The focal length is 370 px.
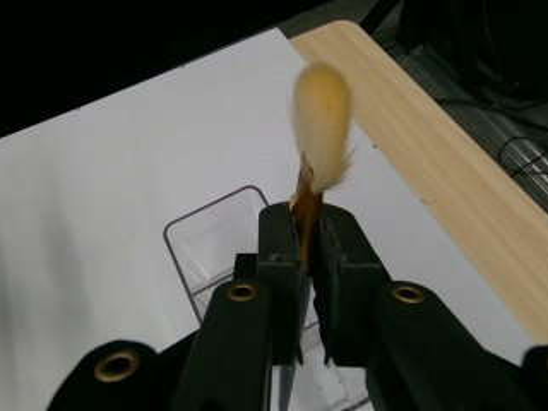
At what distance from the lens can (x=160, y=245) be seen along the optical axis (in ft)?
1.050

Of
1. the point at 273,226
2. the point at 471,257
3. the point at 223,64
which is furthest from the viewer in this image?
the point at 223,64

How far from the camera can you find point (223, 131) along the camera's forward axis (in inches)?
14.74

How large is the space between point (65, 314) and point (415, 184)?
33.0 cm

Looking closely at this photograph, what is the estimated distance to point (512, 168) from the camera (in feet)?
3.907

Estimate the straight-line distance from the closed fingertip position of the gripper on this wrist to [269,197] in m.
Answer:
0.225

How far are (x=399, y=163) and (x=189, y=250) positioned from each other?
24.2cm

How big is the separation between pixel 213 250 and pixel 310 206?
155mm

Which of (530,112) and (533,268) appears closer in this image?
(533,268)

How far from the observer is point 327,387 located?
258 mm

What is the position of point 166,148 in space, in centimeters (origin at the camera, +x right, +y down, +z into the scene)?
(-10.7, -5.7, 36.9)

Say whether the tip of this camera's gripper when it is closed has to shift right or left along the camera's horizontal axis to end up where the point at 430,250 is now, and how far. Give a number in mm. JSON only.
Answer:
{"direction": "right", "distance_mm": 121}

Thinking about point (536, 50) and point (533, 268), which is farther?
point (536, 50)

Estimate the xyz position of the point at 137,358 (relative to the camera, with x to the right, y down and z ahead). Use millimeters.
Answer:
(-21, 24, 57)

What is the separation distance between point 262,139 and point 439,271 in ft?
0.645

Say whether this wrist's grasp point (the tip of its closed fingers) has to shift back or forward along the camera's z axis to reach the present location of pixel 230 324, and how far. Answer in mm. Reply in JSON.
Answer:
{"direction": "back", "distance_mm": 51}

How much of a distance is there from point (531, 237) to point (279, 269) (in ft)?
1.125

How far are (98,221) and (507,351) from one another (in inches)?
13.56

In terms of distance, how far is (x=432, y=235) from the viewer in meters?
0.312

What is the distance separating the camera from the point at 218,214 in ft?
0.736

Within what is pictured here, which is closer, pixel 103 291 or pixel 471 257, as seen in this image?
pixel 103 291

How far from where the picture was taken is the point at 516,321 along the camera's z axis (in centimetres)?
27.7

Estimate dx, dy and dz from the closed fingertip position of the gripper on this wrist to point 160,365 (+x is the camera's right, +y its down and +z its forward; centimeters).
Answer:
(-2.4, 1.8, -5.5)

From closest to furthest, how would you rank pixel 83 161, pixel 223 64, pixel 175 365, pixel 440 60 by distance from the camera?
1. pixel 175 365
2. pixel 83 161
3. pixel 223 64
4. pixel 440 60

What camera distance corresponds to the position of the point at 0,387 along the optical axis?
0.894 ft

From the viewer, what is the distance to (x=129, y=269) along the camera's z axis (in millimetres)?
311

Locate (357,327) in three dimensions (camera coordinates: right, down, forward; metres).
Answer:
(0.017, 0.025, 0.077)
